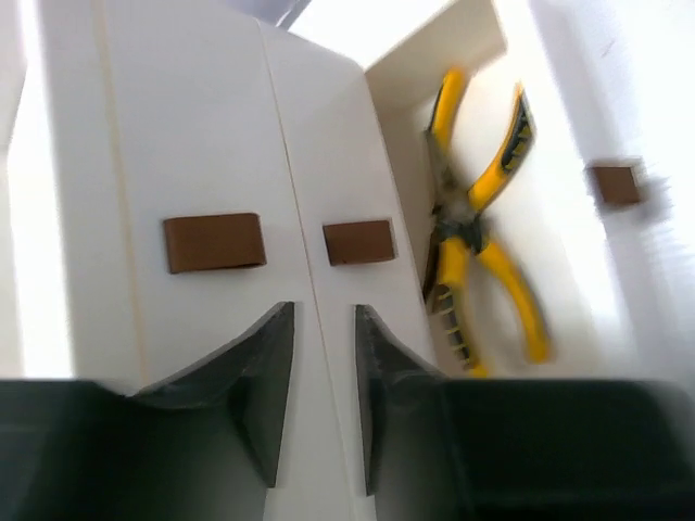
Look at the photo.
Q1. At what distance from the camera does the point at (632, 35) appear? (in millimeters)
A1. It's roughly 227 mm from the lens.

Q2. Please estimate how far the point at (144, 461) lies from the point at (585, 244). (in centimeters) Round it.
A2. ~19 cm

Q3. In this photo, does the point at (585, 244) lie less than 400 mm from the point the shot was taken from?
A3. yes

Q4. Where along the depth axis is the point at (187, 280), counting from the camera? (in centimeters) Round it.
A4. I'd estimate 15 cm.

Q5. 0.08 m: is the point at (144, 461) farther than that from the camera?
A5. no

